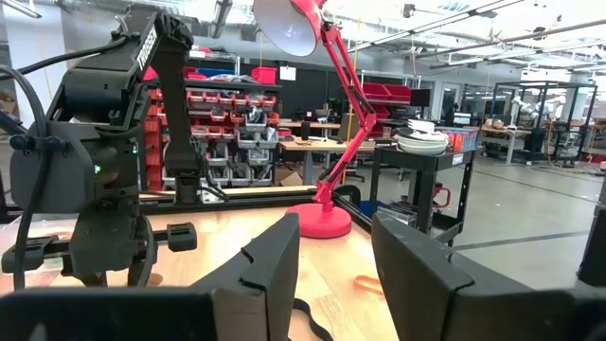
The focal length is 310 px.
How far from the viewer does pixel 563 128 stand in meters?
5.45

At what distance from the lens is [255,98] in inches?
87.83

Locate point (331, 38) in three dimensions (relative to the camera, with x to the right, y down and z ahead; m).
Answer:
(0.049, -0.240, 0.549)

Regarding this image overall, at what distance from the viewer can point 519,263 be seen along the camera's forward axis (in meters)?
2.26

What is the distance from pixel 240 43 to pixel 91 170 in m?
5.13

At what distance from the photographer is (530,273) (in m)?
2.13

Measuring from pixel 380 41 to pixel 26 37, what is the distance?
551.2 centimetres

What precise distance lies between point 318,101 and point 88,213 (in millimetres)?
4865

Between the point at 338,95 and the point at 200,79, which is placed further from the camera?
the point at 338,95

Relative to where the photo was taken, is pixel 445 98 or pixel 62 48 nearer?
pixel 62 48

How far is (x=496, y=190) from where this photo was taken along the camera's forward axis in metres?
4.25

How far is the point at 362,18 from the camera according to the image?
4986 millimetres

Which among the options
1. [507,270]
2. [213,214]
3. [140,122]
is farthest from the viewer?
[507,270]

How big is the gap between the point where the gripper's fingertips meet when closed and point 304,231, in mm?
509

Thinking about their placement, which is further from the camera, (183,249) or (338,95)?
(338,95)

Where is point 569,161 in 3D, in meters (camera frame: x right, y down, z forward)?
(4.797, -0.193, 5.492)

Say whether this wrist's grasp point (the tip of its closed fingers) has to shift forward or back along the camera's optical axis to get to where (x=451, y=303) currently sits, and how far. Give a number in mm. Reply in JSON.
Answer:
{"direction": "back", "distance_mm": 50}

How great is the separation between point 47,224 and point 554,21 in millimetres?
6626

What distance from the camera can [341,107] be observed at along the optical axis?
16.043ft

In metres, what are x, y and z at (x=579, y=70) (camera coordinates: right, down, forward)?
(5.004, -1.844, 5.520)

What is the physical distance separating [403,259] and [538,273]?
270.2 cm

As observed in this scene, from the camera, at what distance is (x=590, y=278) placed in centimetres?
202.0

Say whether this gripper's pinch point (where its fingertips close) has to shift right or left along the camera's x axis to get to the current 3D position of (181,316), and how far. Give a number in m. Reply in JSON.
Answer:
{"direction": "left", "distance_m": 0.025}

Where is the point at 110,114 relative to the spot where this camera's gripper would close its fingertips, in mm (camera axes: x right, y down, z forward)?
(-207, -77, 198)

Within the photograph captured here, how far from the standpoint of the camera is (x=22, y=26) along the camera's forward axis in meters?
4.43

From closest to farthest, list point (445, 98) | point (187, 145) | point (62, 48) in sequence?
point (187, 145) < point (62, 48) < point (445, 98)

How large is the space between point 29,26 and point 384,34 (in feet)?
18.22
